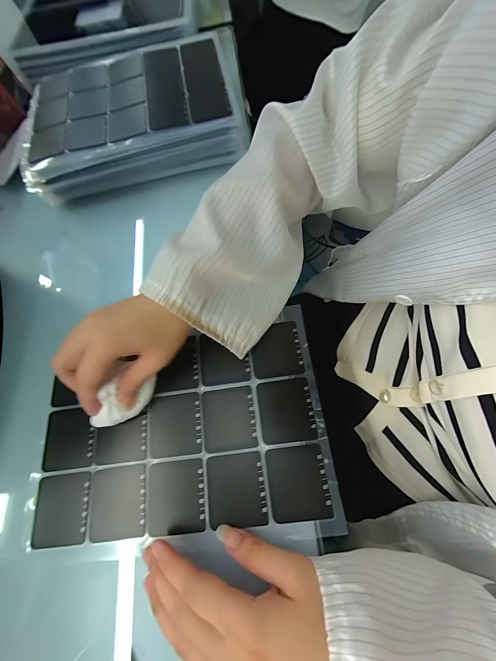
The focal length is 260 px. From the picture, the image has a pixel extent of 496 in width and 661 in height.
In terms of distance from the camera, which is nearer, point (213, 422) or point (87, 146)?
point (213, 422)

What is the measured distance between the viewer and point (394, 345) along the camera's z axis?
315 millimetres

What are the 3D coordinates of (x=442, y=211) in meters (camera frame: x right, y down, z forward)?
(0.164, -0.100, 0.219)

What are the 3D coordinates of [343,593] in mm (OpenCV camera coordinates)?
(61, 169, 166)

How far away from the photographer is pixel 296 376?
250 mm

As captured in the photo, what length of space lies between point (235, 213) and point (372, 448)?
1.039 ft

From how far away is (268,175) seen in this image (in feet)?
0.748

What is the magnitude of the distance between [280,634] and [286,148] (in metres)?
0.356

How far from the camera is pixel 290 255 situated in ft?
0.882

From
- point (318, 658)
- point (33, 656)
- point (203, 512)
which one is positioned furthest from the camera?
point (33, 656)

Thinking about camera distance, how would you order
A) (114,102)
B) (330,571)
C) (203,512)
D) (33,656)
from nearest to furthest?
(330,571) → (203,512) → (33,656) → (114,102)

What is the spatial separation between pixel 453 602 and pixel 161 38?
2.381 ft

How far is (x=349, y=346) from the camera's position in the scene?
35.7 cm

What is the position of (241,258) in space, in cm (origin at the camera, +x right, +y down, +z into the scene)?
(-0.6, -6.3, 22.9)

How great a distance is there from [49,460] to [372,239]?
16.34 inches

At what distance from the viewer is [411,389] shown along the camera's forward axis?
28.0cm

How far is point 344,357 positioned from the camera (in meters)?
0.353

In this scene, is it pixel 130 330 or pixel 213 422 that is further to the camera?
pixel 213 422

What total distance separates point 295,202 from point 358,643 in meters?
0.330

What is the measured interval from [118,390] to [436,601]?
11.07 inches

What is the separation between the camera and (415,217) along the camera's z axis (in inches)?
9.63

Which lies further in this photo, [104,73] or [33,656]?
[104,73]

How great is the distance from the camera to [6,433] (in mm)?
332
